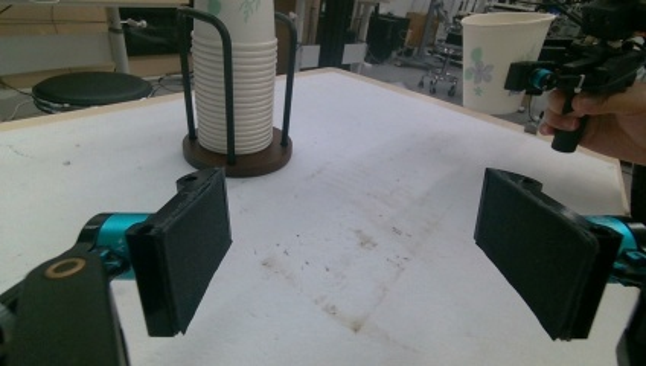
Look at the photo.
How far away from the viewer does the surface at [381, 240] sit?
252mm
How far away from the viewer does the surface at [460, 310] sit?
205mm
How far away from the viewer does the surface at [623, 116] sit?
310mm
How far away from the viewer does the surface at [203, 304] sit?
185mm
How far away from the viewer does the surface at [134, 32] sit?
2115mm
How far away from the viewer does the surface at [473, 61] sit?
303mm
